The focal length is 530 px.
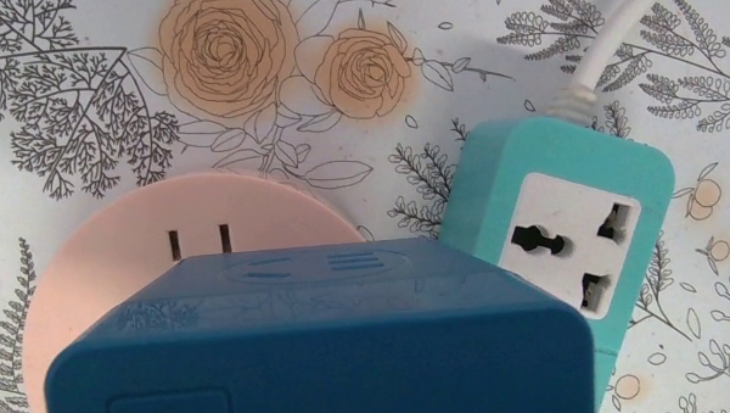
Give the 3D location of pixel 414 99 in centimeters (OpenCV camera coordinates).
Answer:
(1.5, -3.2, 16.3)

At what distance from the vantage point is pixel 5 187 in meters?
0.146

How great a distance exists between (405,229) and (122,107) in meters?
0.092

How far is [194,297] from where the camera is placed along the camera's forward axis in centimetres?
7.4

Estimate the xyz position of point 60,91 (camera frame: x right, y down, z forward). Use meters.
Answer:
(-0.088, -0.033, 0.147)

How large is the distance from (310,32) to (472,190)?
66mm

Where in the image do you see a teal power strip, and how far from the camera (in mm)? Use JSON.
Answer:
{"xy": [561, 221], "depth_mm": 142}

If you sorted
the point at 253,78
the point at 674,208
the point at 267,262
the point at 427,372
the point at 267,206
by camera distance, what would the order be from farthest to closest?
the point at 674,208
the point at 253,78
the point at 267,206
the point at 267,262
the point at 427,372

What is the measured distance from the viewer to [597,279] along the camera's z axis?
146 millimetres

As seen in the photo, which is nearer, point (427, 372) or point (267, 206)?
point (427, 372)

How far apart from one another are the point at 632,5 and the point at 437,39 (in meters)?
0.059

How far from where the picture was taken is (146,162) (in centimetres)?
15.2

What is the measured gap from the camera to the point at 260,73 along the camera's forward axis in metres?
0.155

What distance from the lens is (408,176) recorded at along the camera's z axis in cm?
16.5

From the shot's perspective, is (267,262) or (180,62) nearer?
(267,262)

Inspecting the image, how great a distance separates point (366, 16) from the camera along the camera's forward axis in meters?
0.158

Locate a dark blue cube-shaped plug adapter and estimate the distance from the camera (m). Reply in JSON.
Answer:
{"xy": [318, 390], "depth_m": 0.054}

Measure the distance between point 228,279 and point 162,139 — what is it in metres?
0.080

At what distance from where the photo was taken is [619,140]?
0.463 ft

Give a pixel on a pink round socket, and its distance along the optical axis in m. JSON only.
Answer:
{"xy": [111, 269], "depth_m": 0.130}
